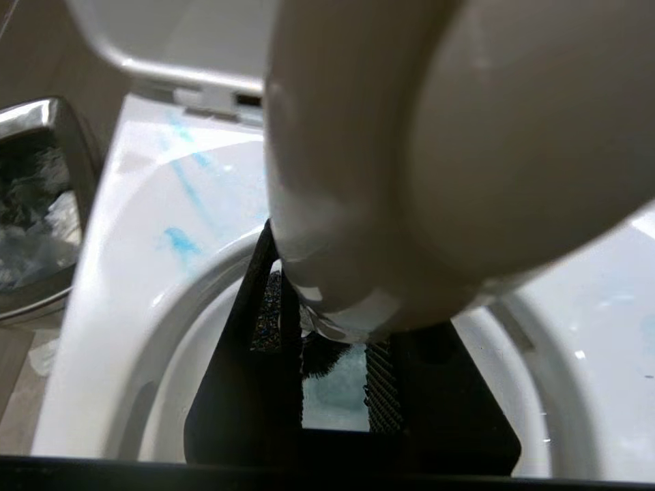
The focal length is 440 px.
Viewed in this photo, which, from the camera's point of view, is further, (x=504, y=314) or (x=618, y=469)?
(x=504, y=314)

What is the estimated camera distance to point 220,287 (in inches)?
12.27

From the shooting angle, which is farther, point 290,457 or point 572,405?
point 572,405

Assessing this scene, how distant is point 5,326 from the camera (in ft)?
1.413

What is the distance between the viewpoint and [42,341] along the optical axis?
69.1 cm

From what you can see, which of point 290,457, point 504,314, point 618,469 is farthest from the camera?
point 504,314

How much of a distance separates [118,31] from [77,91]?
0.523 meters

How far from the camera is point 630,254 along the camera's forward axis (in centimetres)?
27.9

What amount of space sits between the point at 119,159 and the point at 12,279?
0.260m

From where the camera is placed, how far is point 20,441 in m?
0.646

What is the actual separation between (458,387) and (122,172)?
0.279 metres

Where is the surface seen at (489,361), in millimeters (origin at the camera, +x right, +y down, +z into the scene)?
(120, 87, 342)

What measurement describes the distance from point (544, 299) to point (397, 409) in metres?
0.225

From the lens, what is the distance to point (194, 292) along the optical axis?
289 mm

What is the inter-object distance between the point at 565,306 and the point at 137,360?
0.262 metres

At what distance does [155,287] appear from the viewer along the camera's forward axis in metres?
0.275

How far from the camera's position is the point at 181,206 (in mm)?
287

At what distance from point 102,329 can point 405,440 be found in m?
0.253

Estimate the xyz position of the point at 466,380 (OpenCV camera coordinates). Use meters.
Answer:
(0.025, 0.025, 0.083)

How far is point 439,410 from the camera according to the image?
7.6 cm

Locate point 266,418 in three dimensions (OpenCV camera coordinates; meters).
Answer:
(-0.010, 0.028, 0.071)

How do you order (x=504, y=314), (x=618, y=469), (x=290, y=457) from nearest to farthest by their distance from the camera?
(x=290, y=457) → (x=618, y=469) → (x=504, y=314)
